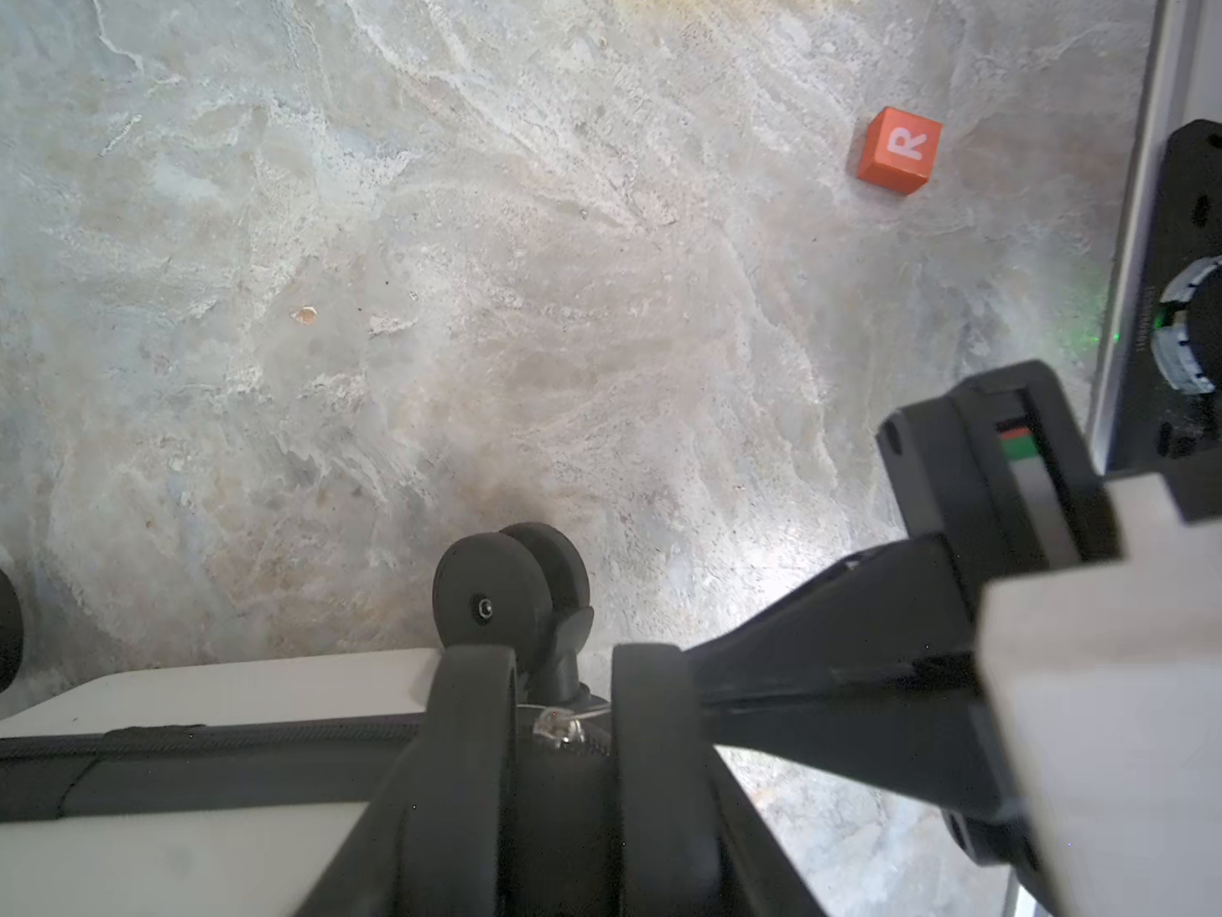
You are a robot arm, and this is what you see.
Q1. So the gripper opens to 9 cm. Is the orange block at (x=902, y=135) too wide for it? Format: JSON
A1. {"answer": false}

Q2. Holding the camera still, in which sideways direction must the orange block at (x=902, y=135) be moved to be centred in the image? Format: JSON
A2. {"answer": "left"}

